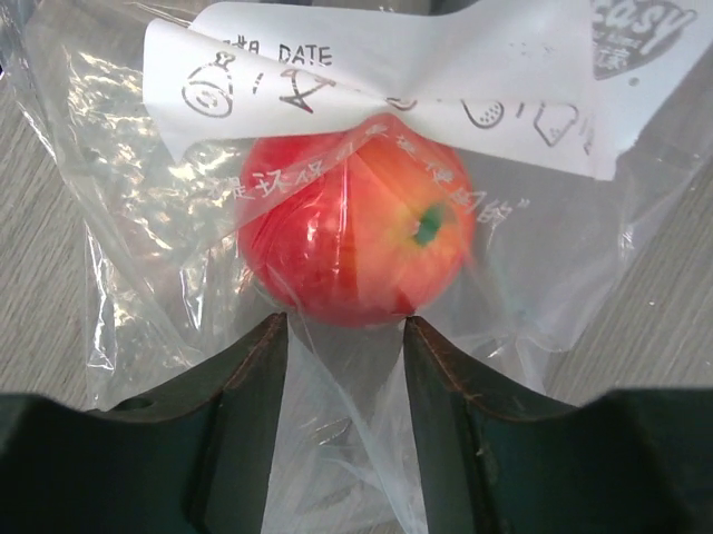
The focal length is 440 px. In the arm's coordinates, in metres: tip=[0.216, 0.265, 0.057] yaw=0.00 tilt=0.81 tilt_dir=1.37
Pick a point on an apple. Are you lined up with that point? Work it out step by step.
Apple: pixel (362, 245)
Spot straight below the gripper: (344, 324)
Error right in the picture ≈ -0.002 m
Error up in the picture ≈ 0.028 m
Picture right, in the arm's axes = (cos(yaw), sin(yaw)) = (cos(0.00), sin(0.00)) = (1.000, 0.000)
Picture up, in the arm's axes = (-sin(yaw), cos(yaw)) = (0.000, 1.000)
Move = error right · picture right + error up · picture up = -0.002 · (1.000, 0.000) + 0.028 · (0.000, 1.000) = (-0.002, 0.028) m
New position = tip + move = (0.216, 0.265) + (-0.002, 0.028) = (0.214, 0.293) m
Distance to move = √((-0.002)² + 0.028²) = 0.028 m
Lined up (within 0.02 m)? 0.028 ≥ 0.02, so no
